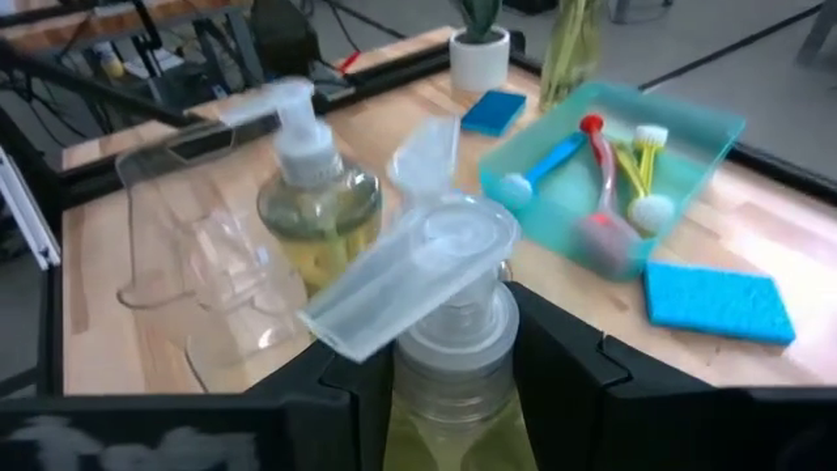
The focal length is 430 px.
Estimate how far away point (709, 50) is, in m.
2.636
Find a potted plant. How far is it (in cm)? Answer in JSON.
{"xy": [480, 41], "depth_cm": 66.5}
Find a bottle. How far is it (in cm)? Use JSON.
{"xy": [420, 295], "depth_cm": 7.7}
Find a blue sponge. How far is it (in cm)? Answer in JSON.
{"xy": [713, 301], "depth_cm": 35.3}
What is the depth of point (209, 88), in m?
2.193
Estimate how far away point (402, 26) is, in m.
3.446
